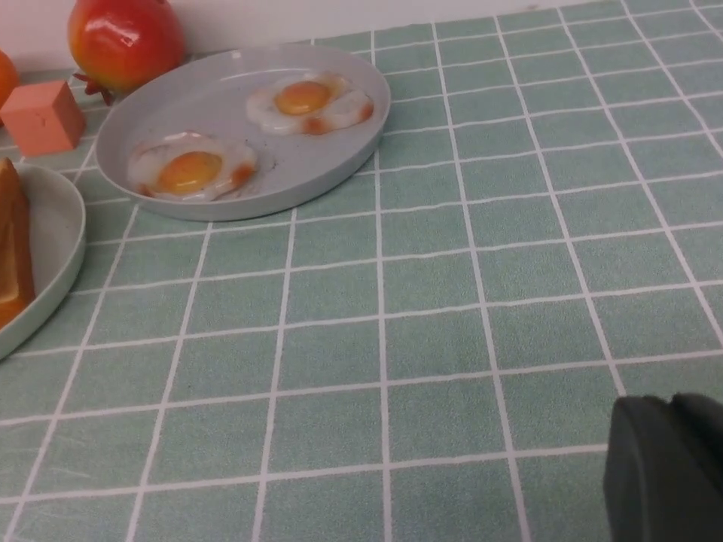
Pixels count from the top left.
The distance between the lens and the spot at x=556, y=518 is 23.8 cm.
The spot at x=640, y=517 is at a depth of 8.3 cm.
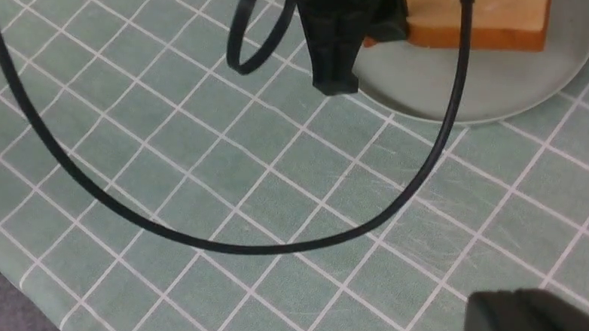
The distance between the lens and the spot at x=14, y=166 is 53.6 cm.
The spot at x=414, y=59 is at a depth of 51.8 cm.
